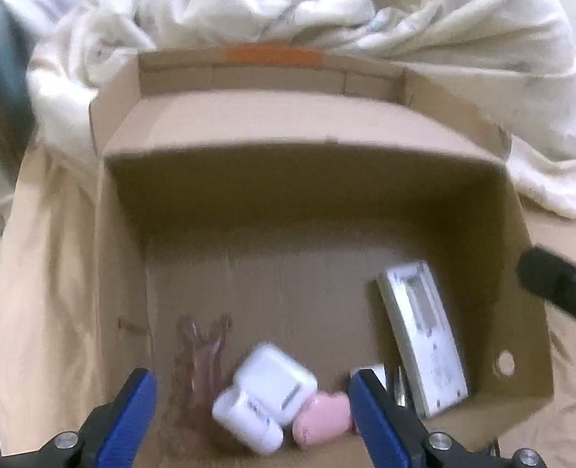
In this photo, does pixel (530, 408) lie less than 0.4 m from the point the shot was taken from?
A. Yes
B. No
A
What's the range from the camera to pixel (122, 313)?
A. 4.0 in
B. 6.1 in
B
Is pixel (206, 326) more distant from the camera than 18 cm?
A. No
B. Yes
B
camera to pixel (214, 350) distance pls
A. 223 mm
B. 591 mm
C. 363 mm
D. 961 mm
A
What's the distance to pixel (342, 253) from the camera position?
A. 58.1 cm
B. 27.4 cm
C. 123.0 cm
B
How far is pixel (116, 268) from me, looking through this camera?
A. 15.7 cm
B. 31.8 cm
A
